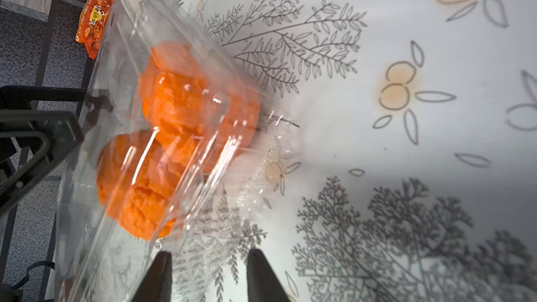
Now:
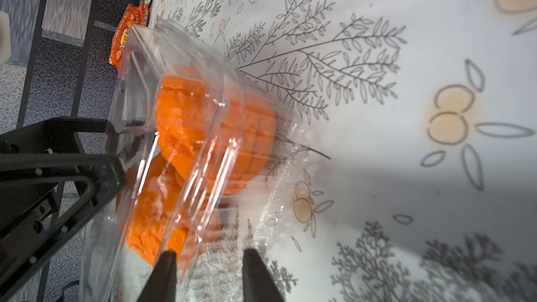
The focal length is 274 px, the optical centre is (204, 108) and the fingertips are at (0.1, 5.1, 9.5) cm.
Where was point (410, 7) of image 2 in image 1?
out of view
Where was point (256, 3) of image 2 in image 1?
out of view
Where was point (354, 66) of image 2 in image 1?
[323, 46]
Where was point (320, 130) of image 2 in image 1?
[291, 102]
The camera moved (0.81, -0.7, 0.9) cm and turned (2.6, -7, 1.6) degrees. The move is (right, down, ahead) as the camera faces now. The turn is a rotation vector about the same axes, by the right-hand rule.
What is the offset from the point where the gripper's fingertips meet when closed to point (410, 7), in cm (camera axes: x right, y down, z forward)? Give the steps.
In image 1: out of view, so can't triangulate
Depth ~ 9.3 cm
Right of the camera ~ 7.0 cm
Down from the camera ~ -3.2 cm
From the fingertips = (right, down, depth) - fingertips = (7.0, -3.2, 9.3) - (0.1, 5.1, 9.5) = (6.9, -8.3, -0.2) cm
Between the fingers? no
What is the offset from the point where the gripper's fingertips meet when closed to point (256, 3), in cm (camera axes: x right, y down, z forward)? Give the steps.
In image 1: out of view, so can't triangulate
Depth ~ 18.0 cm
Right of the camera ~ 3.4 cm
Down from the camera ~ -6.5 cm
From the fingertips = (right, down, depth) - fingertips = (3.4, -6.5, 18.0) - (0.1, 5.1, 9.5) = (3.3, -11.6, 8.5) cm
Between the fingers? no
